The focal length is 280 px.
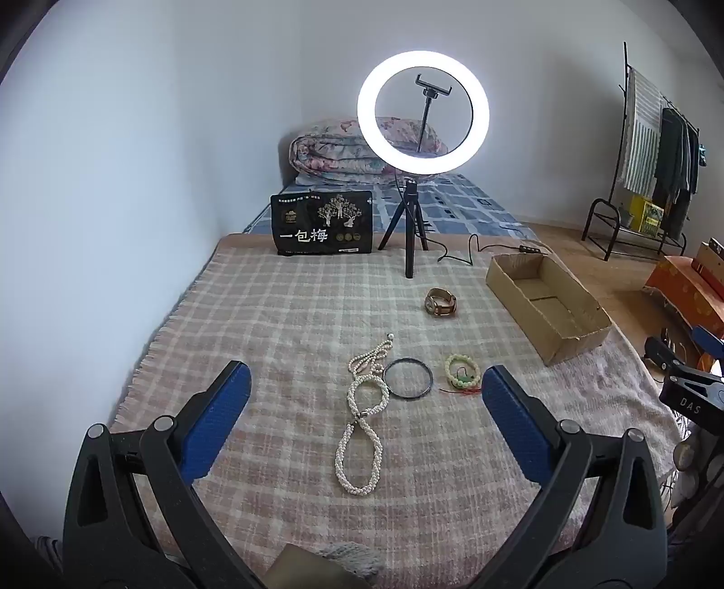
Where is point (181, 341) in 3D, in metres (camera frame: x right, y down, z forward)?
(-0.311, 0.094, 0.397)

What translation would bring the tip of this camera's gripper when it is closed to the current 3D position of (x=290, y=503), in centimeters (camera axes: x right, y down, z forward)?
(-7.8, 19.6, 9.3)

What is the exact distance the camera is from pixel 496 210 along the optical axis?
41.80 inches

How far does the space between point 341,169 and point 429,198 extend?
16.76 inches

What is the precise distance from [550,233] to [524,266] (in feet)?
5.14

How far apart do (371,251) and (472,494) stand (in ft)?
1.80

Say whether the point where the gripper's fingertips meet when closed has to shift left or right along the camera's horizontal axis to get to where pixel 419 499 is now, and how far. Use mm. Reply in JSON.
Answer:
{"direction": "right", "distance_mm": 60}

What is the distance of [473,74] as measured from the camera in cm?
127.3

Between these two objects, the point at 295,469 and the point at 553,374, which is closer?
the point at 295,469

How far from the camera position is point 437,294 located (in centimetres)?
52.0

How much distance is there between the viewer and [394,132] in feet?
3.64

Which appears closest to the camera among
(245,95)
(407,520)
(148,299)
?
(407,520)

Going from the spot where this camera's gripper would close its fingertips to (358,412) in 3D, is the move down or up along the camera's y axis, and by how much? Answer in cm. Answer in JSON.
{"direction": "down", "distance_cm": 12.3}

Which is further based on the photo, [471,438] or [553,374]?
[553,374]

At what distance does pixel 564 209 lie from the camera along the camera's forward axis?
1.74 metres

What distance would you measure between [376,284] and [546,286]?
1.311 ft

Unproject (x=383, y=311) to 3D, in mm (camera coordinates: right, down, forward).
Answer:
(34, 45, 488)

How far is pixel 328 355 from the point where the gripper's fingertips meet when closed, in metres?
0.28

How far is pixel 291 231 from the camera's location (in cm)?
62.4

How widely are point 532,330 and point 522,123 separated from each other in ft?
5.73

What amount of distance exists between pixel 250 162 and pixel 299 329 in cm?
70.5

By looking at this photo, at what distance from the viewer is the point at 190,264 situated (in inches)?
21.50

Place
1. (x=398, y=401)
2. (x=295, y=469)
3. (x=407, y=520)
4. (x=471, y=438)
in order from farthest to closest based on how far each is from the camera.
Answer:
(x=398, y=401), (x=471, y=438), (x=295, y=469), (x=407, y=520)

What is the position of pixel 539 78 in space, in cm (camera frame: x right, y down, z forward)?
(119.7, -141.1, 120.2)

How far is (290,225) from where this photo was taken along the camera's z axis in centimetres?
61.9

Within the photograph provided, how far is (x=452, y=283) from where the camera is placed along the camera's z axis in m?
0.56

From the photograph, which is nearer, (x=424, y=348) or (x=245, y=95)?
(x=424, y=348)
